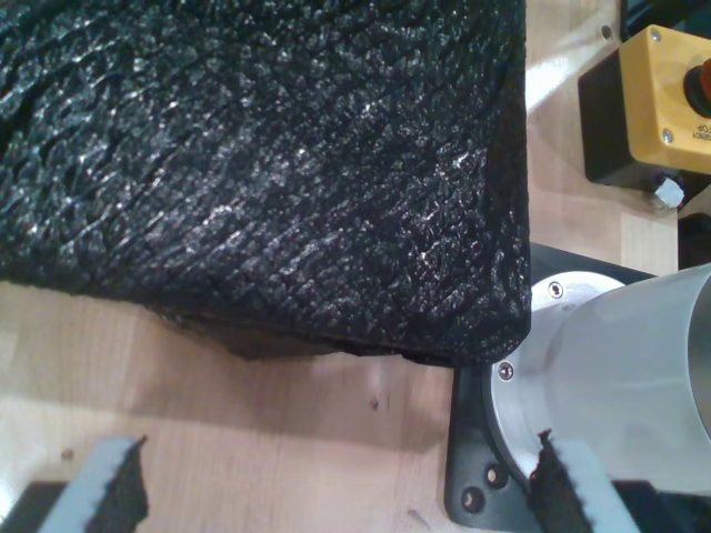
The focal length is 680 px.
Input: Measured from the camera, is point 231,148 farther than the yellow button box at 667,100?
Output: no
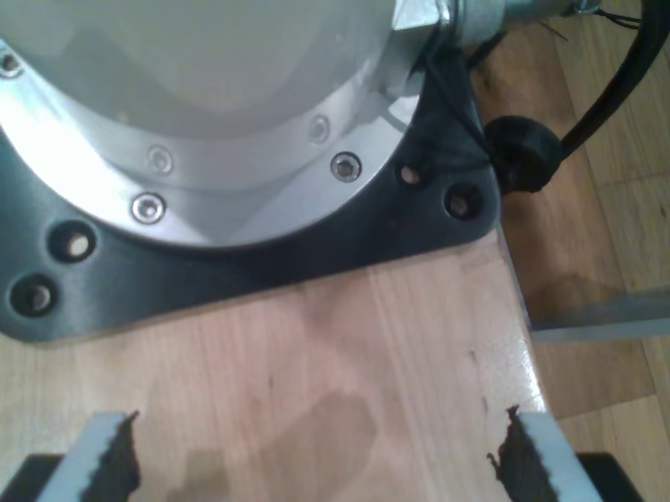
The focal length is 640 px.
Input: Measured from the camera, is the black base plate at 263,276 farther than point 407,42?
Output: yes
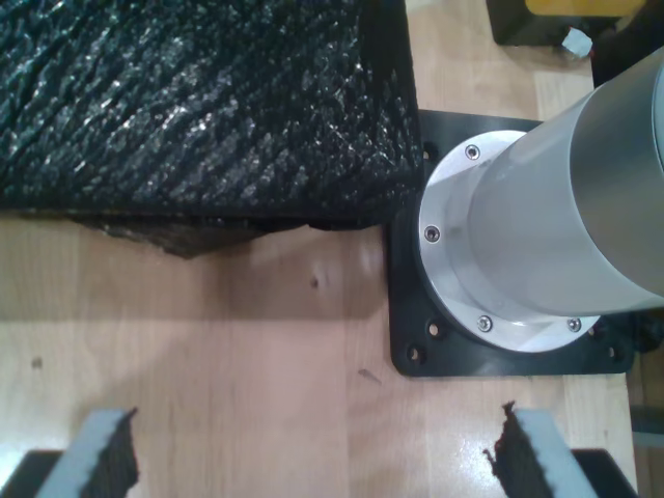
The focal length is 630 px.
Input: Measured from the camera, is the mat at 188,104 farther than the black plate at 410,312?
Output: no
